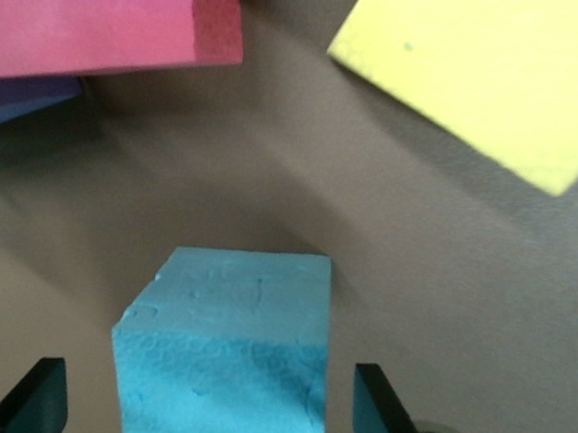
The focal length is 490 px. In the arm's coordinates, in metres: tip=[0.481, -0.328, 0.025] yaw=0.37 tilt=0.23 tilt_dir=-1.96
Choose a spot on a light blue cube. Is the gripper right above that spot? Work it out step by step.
Light blue cube: at (225, 386)
Spot straight below the gripper: (210, 387)
Offset right in the image ≈ 0.012 m
Offset up in the image ≈ 0.023 m
Image right, in the arm's axes = (cos(yaw), sin(yaw)) = (cos(0.37), sin(0.37)) = (0.932, 0.362)
Image up, in the arm's axes = (-sin(yaw), cos(yaw)) = (-0.362, 0.932)
Move = offset right × image right + offset up × image up = 0.012 × (0.932, 0.362) + 0.023 × (-0.362, 0.932) = (0.003, 0.026) m
New position = tip + move = (0.481, -0.328) + (0.003, 0.026) = (0.484, -0.302) m
Distance to move = √(0.003² + 0.026²) = 0.026 m
Lined up (within 0.02 m)? 0.026 ≥ 0.02, so no
